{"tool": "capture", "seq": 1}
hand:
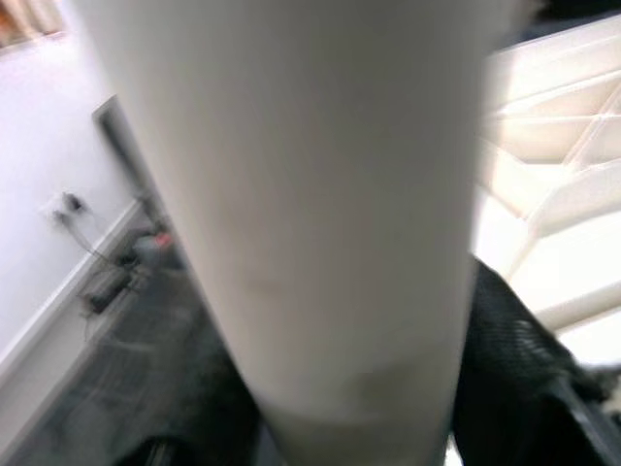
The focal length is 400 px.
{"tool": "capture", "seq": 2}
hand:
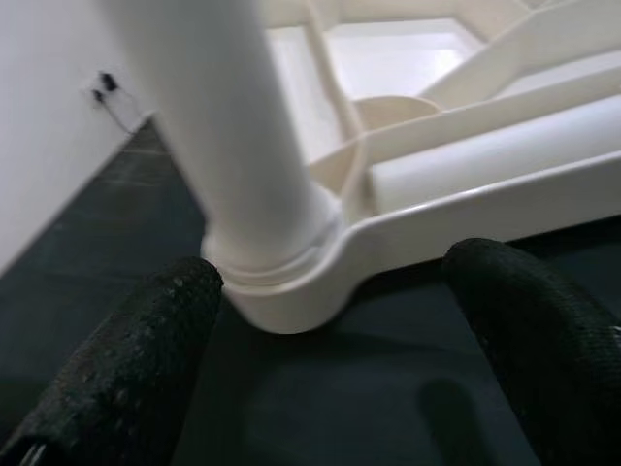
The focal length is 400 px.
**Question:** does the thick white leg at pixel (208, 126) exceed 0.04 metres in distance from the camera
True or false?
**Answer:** true

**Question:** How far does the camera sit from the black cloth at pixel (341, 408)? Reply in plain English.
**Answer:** Roughly 0.15 metres from the viewpoint.

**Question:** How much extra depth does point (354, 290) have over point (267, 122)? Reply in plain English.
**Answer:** Looks like 0.07 metres.

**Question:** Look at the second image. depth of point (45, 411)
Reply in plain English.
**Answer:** Looks like 0.05 metres.

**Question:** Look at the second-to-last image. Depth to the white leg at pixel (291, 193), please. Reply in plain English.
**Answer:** About 0.05 metres.

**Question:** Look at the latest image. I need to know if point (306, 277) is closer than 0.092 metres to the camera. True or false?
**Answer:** false

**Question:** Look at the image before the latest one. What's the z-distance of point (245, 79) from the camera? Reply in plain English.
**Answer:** The camera is 0.04 metres from point (245, 79).

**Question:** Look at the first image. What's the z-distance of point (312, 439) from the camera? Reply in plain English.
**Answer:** About 0.06 metres.

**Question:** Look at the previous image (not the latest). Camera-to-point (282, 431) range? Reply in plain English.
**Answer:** It's about 0.06 metres away.

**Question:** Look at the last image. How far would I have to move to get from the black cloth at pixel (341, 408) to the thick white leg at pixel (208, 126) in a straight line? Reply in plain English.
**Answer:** Around 0.11 metres.

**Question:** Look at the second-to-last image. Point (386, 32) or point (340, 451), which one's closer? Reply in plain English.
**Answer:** It's point (386, 32).

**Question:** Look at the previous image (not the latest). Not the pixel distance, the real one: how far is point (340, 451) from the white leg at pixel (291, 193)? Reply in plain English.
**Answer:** The distance is about 0.04 metres.

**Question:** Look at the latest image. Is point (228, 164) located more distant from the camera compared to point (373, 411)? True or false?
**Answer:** false

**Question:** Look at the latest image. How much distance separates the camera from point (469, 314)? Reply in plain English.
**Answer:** 0.09 metres, roughly.

